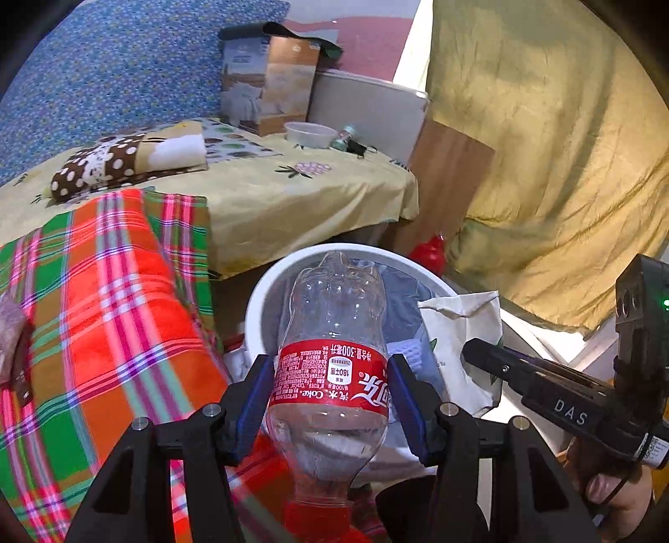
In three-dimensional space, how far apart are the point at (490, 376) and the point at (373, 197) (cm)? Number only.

72.3

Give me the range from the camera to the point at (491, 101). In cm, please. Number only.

60.8

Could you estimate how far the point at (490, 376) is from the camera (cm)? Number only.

14.7

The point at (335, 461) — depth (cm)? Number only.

9.0

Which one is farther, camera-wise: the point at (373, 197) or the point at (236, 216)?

point at (373, 197)

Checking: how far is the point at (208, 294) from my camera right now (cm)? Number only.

36.6

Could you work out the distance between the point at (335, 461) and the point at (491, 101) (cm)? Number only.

110.0

